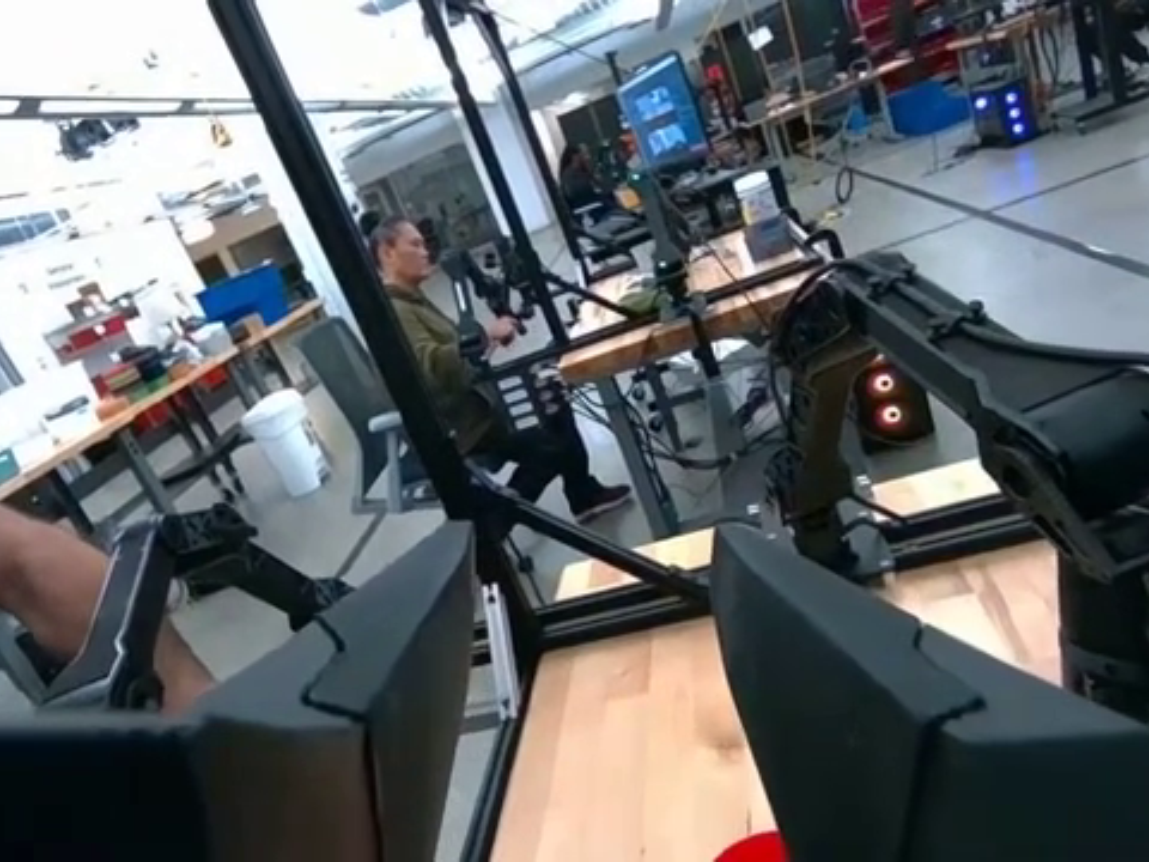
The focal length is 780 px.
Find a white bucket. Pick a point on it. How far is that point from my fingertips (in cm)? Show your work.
Where the fingertips would meet: pixel (603, 561), depth ~ 10.9 cm
White bucket: pixel (278, 429), depth ~ 474.3 cm
Ahead = object depth - fingertip depth = 474.3 - 10.9 = 463.4 cm
Right of the fingertips ~ -153.6 cm
Down from the fingertips ~ -1.6 cm
Distance = sqrt(ahead**2 + right**2 + down**2) = sqrt(463.4**2 + (-153.6)**2 + (-1.6)**2) = 488.2 cm
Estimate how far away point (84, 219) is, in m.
5.179
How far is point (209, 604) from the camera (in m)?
3.913
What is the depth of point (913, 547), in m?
0.817
